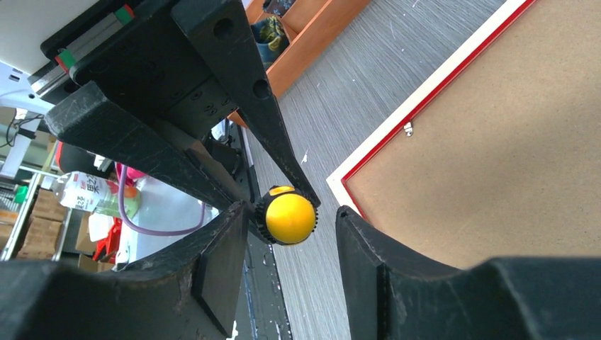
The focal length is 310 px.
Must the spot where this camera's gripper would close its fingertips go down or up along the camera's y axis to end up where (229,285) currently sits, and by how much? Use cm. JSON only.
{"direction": "down", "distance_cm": 2.2}

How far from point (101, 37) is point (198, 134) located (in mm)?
86

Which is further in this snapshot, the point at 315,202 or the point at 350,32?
the point at 350,32

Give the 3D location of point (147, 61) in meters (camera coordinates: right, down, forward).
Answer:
(-0.055, -0.042, 0.113)

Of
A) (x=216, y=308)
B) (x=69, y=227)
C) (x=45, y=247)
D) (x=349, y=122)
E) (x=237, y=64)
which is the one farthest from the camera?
(x=69, y=227)

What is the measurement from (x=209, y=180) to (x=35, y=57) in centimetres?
7.6

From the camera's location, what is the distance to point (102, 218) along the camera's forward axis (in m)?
3.018

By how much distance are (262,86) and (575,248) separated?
0.230 metres

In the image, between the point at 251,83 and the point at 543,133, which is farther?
the point at 543,133

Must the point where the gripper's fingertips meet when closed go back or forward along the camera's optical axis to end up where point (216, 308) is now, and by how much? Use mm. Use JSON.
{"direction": "back", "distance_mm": 57}

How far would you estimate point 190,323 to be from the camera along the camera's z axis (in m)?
0.071

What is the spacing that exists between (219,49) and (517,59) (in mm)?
278

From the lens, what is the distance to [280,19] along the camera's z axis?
0.523m

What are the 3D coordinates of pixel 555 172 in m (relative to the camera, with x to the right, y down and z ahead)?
(0.190, -0.001, 0.222)

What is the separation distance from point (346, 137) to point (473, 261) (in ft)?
0.687

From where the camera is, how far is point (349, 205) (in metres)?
0.334

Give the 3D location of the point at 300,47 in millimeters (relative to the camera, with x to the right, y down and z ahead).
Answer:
(5, -197, 478)

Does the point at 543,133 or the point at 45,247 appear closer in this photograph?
the point at 543,133

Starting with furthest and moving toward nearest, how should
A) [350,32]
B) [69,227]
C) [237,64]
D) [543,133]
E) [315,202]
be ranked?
1. [69,227]
2. [350,32]
3. [543,133]
4. [315,202]
5. [237,64]

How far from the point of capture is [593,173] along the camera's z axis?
0.208 m

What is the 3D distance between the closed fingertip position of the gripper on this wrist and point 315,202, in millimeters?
26

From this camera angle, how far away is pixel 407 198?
29.9cm

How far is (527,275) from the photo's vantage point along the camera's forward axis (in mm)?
33

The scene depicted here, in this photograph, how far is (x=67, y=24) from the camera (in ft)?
0.320

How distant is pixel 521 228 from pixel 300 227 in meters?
0.194

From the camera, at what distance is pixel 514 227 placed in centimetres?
23.0

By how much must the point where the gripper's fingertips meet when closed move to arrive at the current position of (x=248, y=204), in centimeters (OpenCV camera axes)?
(-2.0, -0.3, 0.0)
